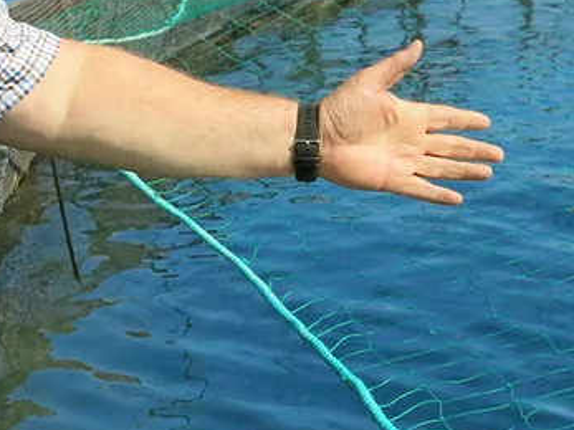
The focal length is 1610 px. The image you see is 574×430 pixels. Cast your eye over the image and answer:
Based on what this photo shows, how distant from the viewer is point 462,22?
486 inches

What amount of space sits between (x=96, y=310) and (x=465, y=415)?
1.65 metres

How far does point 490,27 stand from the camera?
12.1 metres

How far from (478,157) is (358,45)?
8625mm

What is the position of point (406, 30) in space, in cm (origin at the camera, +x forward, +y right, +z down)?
(1202, 87, -136)

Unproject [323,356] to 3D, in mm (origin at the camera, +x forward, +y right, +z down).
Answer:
(5430, 119, 471)

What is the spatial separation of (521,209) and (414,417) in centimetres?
234

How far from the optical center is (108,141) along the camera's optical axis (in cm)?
273

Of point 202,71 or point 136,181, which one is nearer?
point 136,181

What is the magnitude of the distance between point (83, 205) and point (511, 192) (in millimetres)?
2069

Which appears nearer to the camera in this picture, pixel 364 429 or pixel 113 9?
pixel 364 429

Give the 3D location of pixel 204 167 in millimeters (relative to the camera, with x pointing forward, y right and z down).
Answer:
(2811, -144, -82)

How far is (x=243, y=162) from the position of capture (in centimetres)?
284

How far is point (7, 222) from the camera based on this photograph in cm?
715

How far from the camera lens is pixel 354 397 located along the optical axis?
18.9 ft

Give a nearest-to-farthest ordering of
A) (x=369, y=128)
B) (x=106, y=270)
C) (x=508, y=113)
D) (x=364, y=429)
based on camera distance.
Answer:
1. (x=369, y=128)
2. (x=364, y=429)
3. (x=106, y=270)
4. (x=508, y=113)

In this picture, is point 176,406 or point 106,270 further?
point 106,270

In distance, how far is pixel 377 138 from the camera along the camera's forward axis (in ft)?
9.29

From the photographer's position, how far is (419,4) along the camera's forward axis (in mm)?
13027

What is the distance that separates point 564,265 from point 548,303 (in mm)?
477

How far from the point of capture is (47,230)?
7.22 metres

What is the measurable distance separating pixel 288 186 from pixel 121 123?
536 cm

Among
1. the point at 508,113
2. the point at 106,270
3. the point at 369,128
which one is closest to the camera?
the point at 369,128
